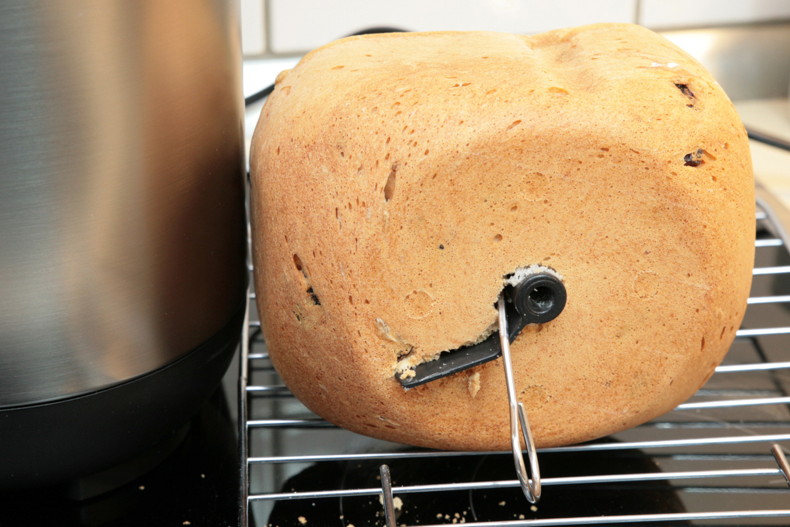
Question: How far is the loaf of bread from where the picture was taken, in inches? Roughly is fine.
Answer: 15

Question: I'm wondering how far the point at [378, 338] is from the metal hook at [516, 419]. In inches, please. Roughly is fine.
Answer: 2

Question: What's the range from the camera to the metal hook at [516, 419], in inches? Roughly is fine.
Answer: 15

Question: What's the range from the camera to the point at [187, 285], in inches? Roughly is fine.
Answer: 16

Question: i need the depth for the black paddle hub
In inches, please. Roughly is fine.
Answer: 15

